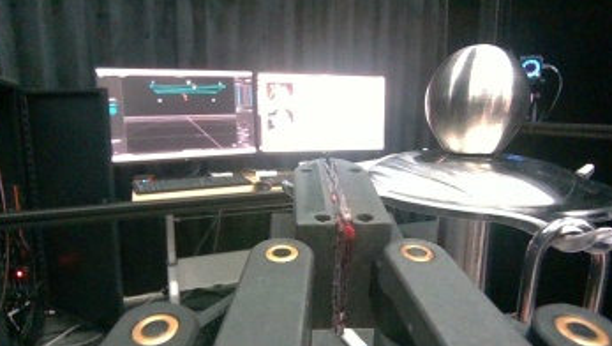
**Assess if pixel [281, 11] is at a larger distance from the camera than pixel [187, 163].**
Yes

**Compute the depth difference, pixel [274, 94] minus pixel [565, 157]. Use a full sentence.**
Seen from the camera, pixel [274, 94] lies further off than pixel [565, 157] by about 1.3 ft.

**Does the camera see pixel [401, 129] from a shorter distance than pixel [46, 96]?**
No

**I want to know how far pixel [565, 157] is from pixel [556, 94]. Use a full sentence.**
A string stretched from pixel [565, 157] to pixel [556, 94] would measure 0.7 ft.

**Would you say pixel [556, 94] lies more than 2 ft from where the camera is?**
Yes

